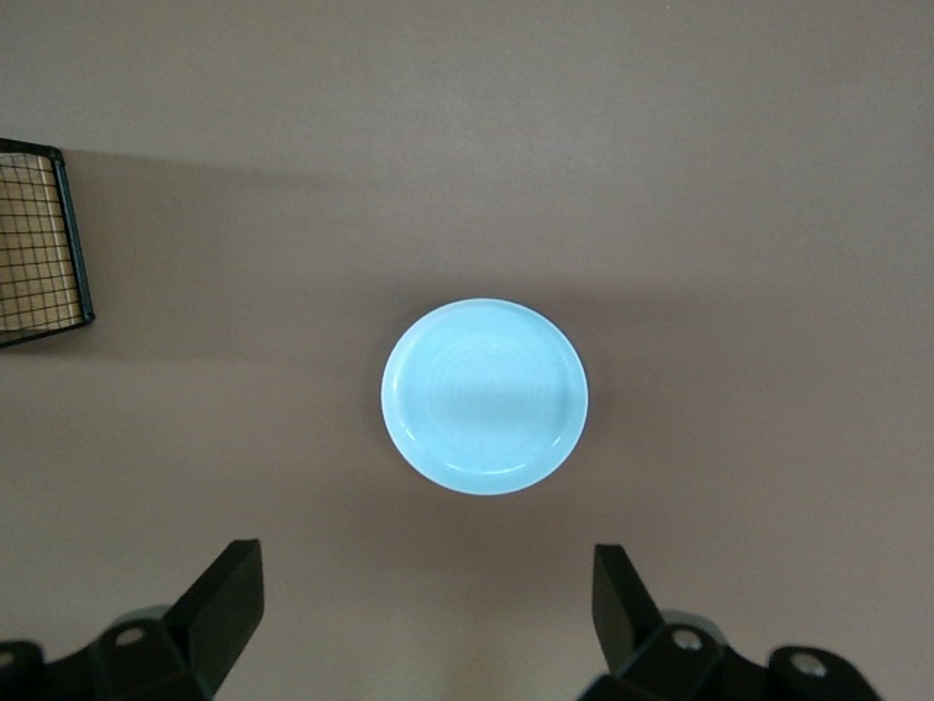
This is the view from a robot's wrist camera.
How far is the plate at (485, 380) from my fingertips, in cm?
35.4

